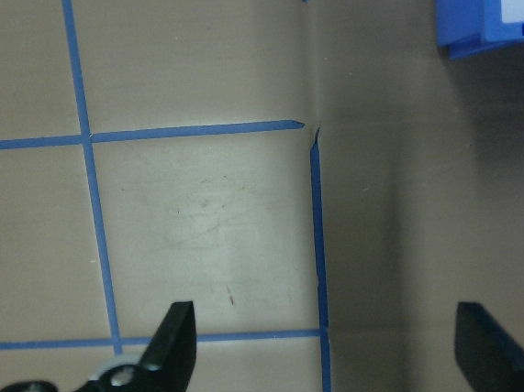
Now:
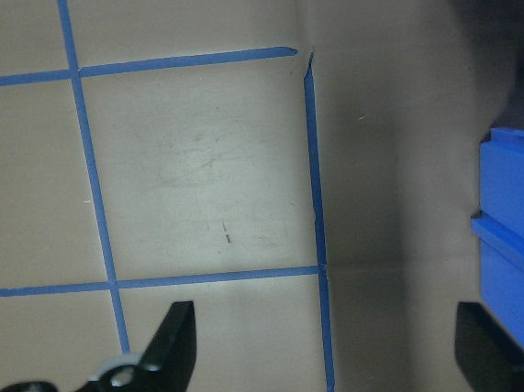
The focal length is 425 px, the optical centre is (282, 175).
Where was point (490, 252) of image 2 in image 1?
hidden
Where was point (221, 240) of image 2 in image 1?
[225, 302]
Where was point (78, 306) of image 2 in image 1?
[81, 361]
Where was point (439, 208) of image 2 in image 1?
[438, 277]
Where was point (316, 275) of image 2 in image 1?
[317, 338]
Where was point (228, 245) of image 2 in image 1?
[231, 306]
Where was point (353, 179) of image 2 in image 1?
[356, 247]
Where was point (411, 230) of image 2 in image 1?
[411, 297]
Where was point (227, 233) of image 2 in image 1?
[230, 295]
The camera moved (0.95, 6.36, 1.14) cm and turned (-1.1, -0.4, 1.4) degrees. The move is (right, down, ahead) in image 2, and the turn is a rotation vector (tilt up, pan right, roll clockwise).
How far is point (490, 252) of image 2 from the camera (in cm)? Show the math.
In image 1: hidden, so can't triangulate
Estimated depth ≈ 44.1 cm
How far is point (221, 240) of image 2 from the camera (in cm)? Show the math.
In image 1: (225, 302)
Lens distortion: small
Without the rotation = (225, 302) rotated by (1.1, 0.4, -1.4) degrees = (231, 294)
Shift in y = 294 − 240 = 54 px
Pixels from centre = 294 − 175 = 119 px
Depth = (focal length × move down − pixels from centre × move ahead) ÷ shift = (425 × 6.36 − 119 × 1.14) ÷ 54 = (2703 − 135.66) ÷ 54 = 2567.34 ÷ 54 = 47.5 cm
